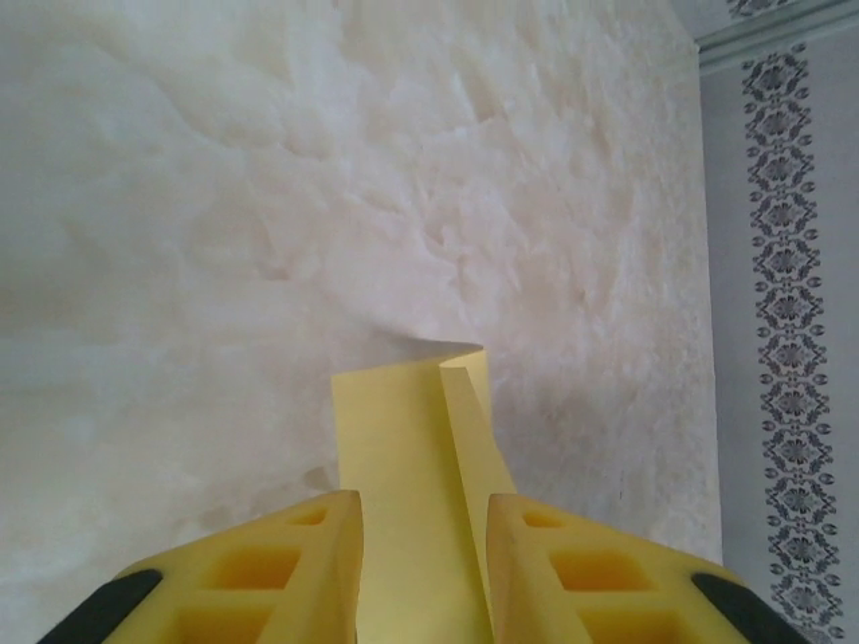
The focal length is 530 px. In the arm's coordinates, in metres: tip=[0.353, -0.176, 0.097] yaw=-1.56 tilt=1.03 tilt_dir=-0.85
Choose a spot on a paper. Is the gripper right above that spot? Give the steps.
Paper: at (403, 456)
Where the gripper would land: (187, 473)
Gap right in the image ≈ 0.086 m
Gap up in the image ≈ -0.002 m
Image right, in the arm's axes = (cos(yaw), sin(yaw)) = (cos(-1.56), sin(-1.56)) = (0.011, -1.000)
Image up, in the arm's axes = (-sin(yaw), cos(yaw)) = (1.000, 0.011)
Move = gap right × image right + gap up × image up = 0.086 × (0.011, -1.000) + (-0.002) × (1.000, 0.011) = (-0.001, -0.086) m
New position = tip + move = (0.353, -0.176) + (-0.001, -0.086) = (0.352, -0.262) m
Length of the move = √((-0.001)² + (-0.086)²) = 0.086 m
Lined up (within 0.02 m)? 0.086 ≥ 0.02, so no
